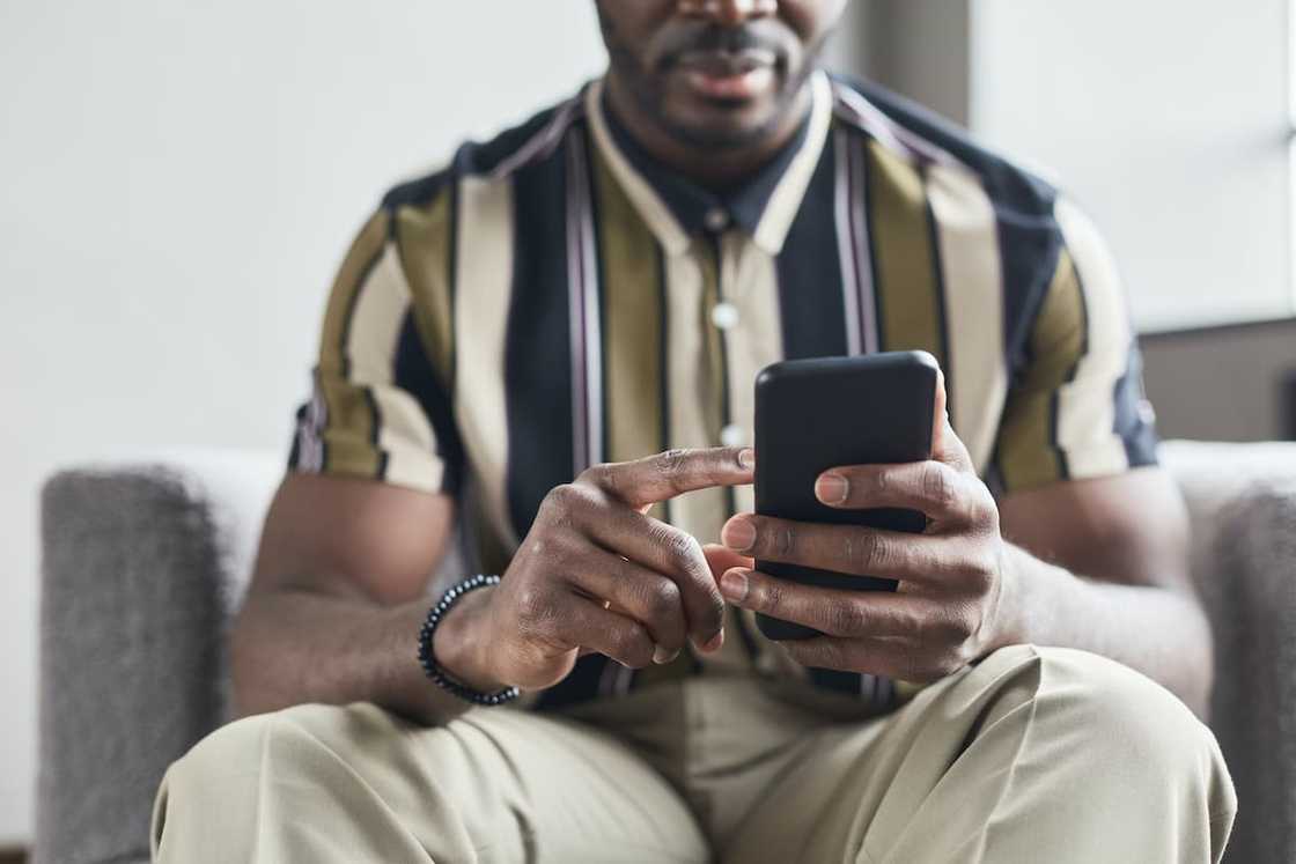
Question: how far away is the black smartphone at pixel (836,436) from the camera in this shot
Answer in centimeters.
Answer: 87.3 cm

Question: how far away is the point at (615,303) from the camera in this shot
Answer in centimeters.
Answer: 117.0 cm

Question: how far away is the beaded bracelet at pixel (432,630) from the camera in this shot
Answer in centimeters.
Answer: 99.3 cm

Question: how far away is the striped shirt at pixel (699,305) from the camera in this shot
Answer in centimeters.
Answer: 116.7 cm

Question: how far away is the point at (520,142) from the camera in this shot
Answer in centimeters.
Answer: 123.6 cm

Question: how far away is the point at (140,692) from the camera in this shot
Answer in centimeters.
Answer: 107.9 cm

